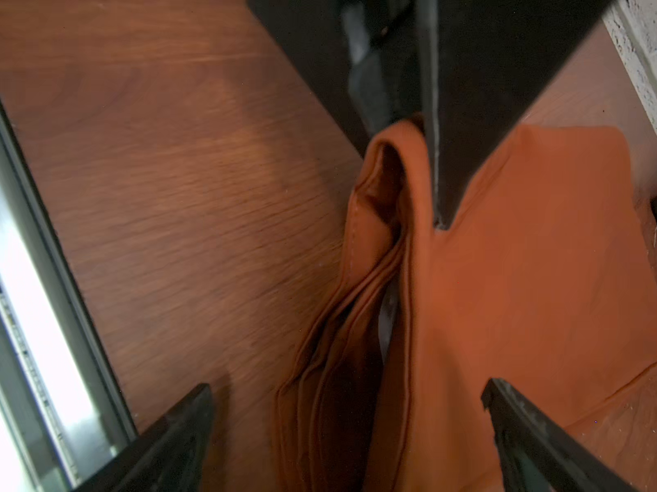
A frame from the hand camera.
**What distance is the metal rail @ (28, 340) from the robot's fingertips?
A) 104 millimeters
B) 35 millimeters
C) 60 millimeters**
A

